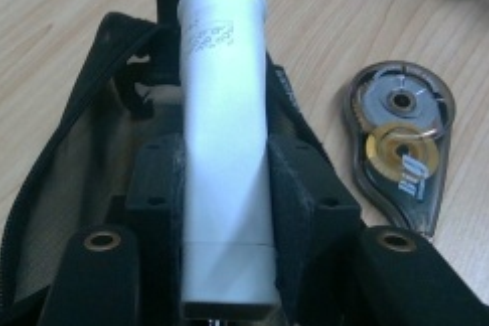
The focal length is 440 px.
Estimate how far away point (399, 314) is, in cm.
5.8
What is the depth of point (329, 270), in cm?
7.8
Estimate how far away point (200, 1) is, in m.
0.14
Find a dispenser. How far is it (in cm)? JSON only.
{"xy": [403, 141], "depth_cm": 19.5}
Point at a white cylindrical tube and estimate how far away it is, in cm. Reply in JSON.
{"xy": [220, 129], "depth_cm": 10.8}
